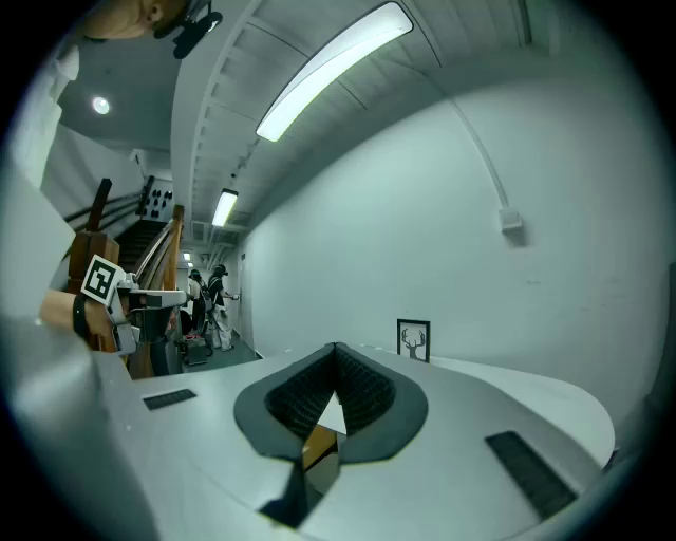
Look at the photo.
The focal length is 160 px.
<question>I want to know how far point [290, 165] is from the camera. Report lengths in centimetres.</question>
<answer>About 170 cm.</answer>
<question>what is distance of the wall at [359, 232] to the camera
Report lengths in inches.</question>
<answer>About 40 in.</answer>
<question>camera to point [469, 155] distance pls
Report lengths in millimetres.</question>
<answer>About 548 mm.</answer>
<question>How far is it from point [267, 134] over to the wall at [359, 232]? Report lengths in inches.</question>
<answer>About 40 in.</answer>
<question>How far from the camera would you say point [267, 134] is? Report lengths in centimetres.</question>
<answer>About 92 cm.</answer>
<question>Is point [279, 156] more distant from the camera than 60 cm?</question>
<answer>Yes.</answer>
